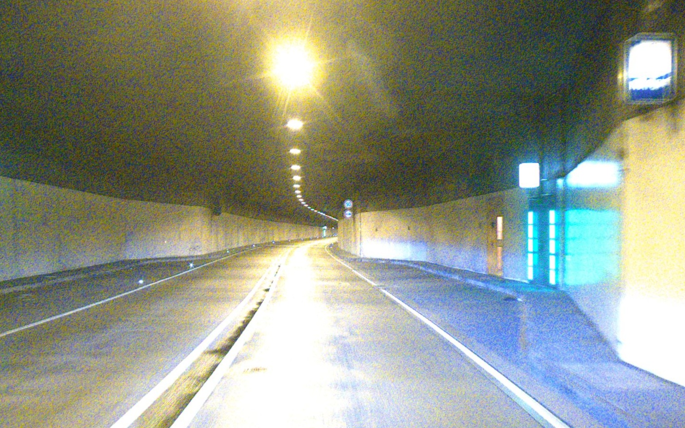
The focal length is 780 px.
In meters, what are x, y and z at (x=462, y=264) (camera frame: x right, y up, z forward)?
(4.61, -1.85, 29.87)

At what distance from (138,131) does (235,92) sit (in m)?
9.73

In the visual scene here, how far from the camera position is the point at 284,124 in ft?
87.4

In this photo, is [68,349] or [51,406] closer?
[51,406]

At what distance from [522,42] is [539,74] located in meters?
2.98

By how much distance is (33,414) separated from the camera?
6741 mm

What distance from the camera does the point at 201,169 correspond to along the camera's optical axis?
154 ft

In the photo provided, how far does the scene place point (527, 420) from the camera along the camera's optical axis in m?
6.48

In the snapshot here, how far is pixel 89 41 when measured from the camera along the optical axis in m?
14.9

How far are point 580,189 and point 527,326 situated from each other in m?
3.96

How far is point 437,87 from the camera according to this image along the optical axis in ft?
62.7

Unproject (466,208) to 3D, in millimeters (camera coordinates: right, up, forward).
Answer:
(4750, 198, 29849)

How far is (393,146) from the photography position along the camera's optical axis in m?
33.2

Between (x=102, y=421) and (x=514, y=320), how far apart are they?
28.2 feet

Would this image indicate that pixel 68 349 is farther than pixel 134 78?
No

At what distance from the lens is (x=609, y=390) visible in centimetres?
692

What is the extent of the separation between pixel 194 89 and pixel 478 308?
923 cm

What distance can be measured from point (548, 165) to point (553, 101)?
152 centimetres

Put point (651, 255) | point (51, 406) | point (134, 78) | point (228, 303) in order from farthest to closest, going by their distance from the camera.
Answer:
point (134, 78) → point (228, 303) → point (651, 255) → point (51, 406)

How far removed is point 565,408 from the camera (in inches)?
275

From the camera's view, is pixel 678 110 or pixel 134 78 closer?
pixel 678 110

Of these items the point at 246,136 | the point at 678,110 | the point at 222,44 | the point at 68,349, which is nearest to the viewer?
the point at 678,110

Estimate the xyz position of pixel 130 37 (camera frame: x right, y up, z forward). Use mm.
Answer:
(-3876, 3085, 14510)
